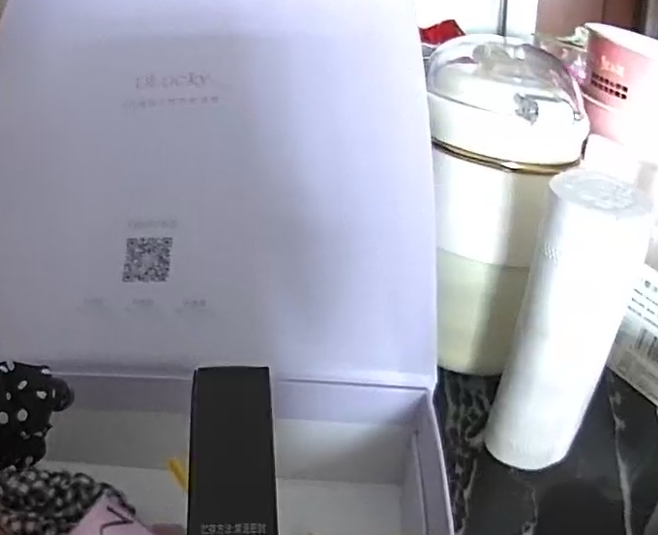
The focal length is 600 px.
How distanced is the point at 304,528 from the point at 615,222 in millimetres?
165

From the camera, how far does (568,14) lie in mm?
3182

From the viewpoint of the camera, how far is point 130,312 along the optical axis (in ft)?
0.71

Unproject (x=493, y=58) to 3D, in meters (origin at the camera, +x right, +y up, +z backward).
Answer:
(0.076, 0.098, -0.255)

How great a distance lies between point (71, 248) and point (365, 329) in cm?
12.2

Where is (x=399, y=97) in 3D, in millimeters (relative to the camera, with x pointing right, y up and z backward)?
(32, 75, -254)

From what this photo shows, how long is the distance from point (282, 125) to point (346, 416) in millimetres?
122

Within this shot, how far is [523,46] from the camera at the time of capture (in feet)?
0.87

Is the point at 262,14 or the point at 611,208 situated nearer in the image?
the point at 611,208

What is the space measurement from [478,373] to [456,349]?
0.070 feet

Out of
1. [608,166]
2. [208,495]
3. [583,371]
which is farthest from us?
[608,166]

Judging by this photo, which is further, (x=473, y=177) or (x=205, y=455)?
(x=473, y=177)

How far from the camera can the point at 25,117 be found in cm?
25.4

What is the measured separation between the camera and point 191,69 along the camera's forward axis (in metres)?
0.26

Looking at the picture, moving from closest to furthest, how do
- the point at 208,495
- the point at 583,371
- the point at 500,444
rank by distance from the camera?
the point at 208,495 < the point at 583,371 < the point at 500,444

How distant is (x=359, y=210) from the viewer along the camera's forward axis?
0.23m

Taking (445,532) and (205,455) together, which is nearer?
(205,455)

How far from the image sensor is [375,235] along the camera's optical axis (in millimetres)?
230

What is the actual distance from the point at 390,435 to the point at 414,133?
124mm

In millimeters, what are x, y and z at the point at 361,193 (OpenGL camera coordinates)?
(13, 30, -236)

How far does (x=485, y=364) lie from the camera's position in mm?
293

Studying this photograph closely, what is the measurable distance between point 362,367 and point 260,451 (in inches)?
3.79

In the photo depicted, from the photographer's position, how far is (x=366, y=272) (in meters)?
0.23
